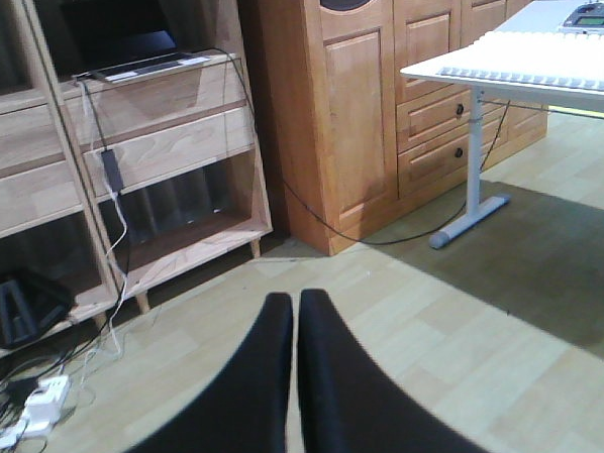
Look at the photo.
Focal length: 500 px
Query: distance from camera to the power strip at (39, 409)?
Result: It's 132.0 centimetres away.
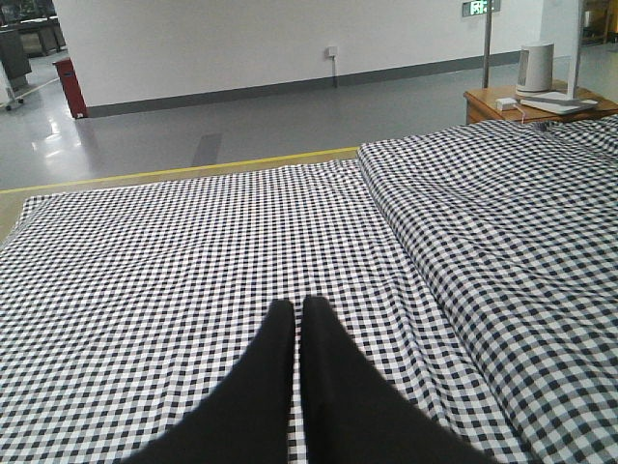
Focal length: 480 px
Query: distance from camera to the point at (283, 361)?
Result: It's 8.7 centimetres away.
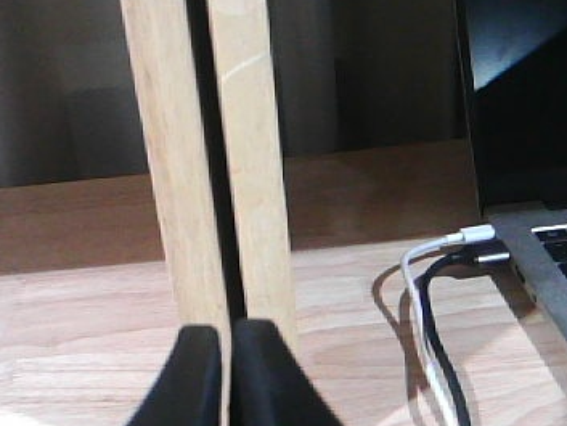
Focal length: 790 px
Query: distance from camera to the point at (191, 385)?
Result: It's 9.3 centimetres away.
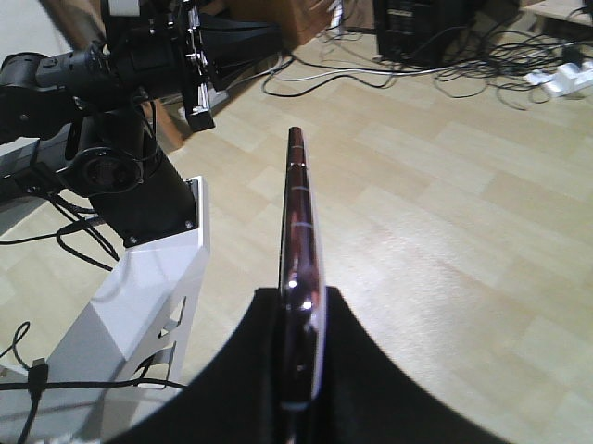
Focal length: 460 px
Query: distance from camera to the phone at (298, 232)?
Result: It's 12.3 centimetres away.
